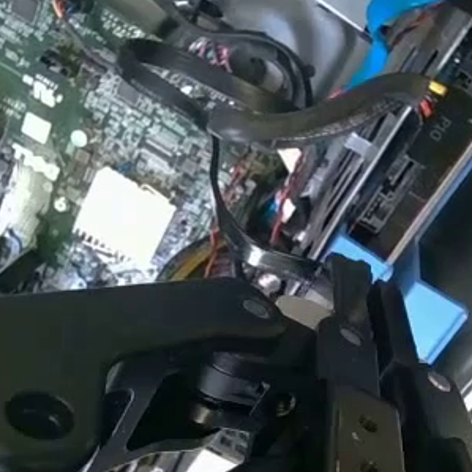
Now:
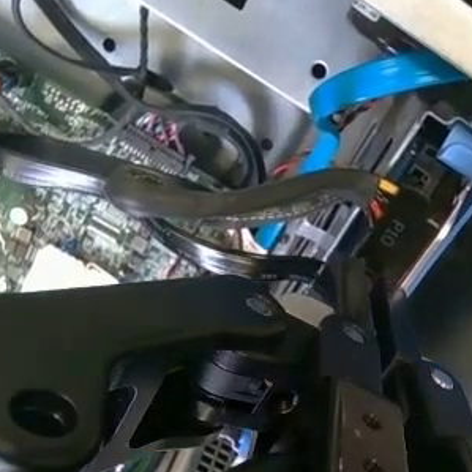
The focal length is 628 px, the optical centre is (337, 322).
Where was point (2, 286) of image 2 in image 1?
[61, 207]
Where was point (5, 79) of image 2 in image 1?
[69, 5]
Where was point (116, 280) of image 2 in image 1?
[166, 201]
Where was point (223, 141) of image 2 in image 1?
[269, 66]
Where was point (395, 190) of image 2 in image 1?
[443, 90]
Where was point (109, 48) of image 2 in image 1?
out of view
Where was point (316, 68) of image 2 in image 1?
out of view
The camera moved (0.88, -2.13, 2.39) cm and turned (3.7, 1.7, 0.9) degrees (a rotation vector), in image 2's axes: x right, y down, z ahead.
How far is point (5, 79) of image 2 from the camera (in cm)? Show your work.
In image 1: (69, 5)
Lens distortion: small
Without the rotation = (69, 5) rotated by (-3.7, -1.7, -0.9) degrees = (50, 55)
Parallax in x = 50 - 5 = 45 px
Pixels from centre = 50 - 337 = -287 px
Depth = (focal length * move right - pixels from centre * move ahead) / parallax = (628 * 0.88 - (-287) * 2.39) / 45 = (552.64 - (-685.93)) / 45 = 1238.57 / 45 = 27.5 cm
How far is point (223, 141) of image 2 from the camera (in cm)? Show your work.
In image 1: (269, 66)
Lens distortion: small
Without the rotation = (269, 66) rotated by (-3.7, -1.7, -0.9) degrees = (248, 113)
Parallax in y = 113 - 141 = -28 px
Pixels from centre = 113 - 322 = -209 px
Depth = (focal length * move down - pixels from centre * move ahead) / parallax = (628 * (-2.13) - (-209) * 2.39) / (-28) = (-1337.64 - (-499.51)) / (-28) = -838.13 / (-28) = 29.9 cm
